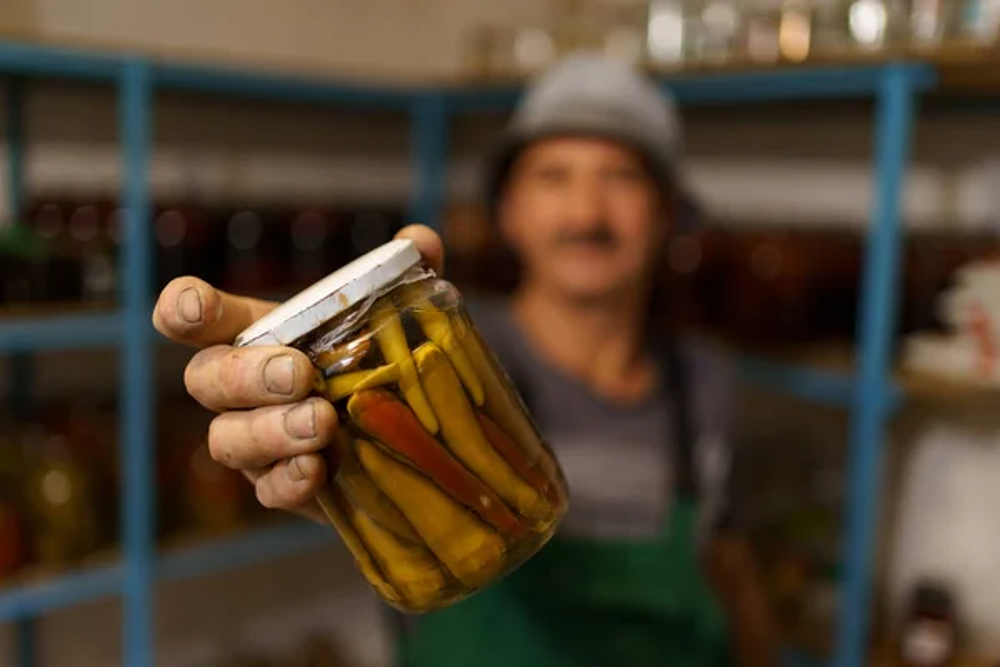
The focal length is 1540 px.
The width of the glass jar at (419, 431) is 81mm.
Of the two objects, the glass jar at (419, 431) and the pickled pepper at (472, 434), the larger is the glass jar.
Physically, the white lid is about 73mm in length.
